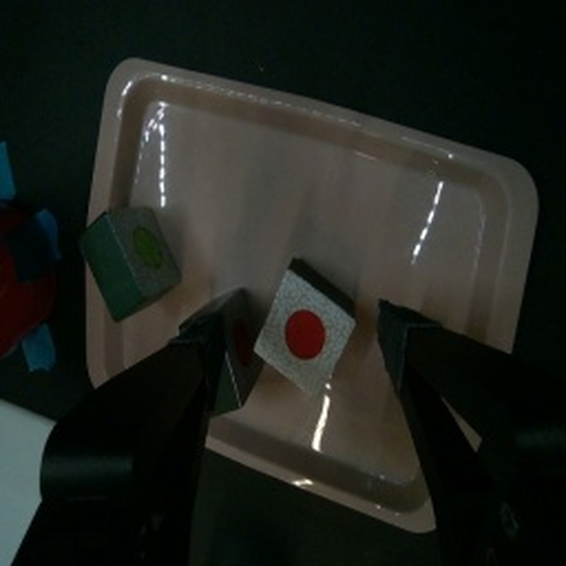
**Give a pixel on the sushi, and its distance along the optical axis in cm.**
I don't see any sushi in this image.

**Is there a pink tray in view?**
Yes

